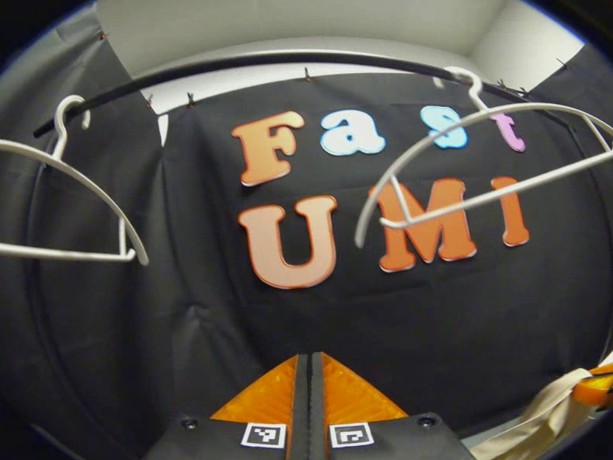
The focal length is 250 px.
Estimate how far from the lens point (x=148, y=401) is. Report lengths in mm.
388 millimeters
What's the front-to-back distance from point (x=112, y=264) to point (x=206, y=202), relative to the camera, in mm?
342 millimeters
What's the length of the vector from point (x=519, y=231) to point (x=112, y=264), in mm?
1214 millimeters
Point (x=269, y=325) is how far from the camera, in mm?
738 millimeters
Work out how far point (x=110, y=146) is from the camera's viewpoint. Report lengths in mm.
508 millimeters
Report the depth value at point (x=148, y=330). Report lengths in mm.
524 millimeters
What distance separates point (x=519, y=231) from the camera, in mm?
609 millimeters
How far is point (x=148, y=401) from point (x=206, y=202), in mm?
747 millimeters
